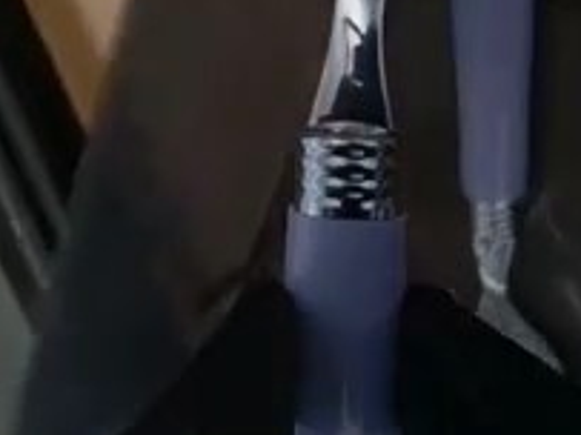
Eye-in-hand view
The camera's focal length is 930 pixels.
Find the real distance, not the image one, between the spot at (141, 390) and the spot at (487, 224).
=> 8.1 cm
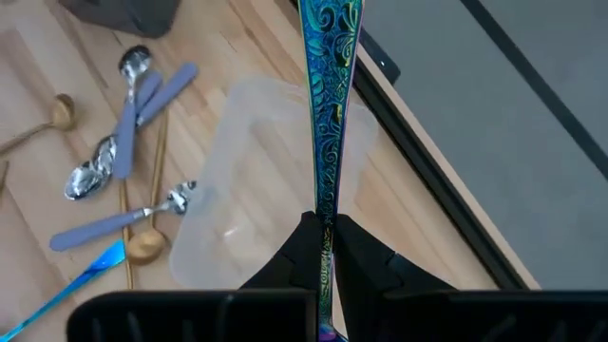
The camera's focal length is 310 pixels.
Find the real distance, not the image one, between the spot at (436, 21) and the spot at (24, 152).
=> 143.6 cm
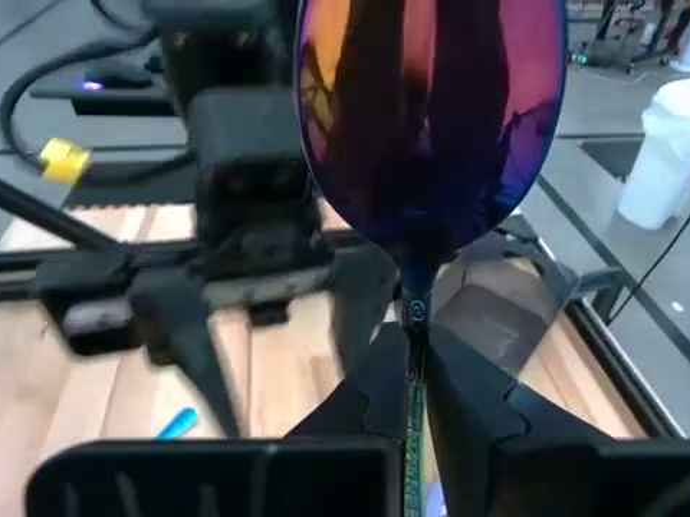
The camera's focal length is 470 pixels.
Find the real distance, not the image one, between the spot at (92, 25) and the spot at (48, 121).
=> 197.8 cm
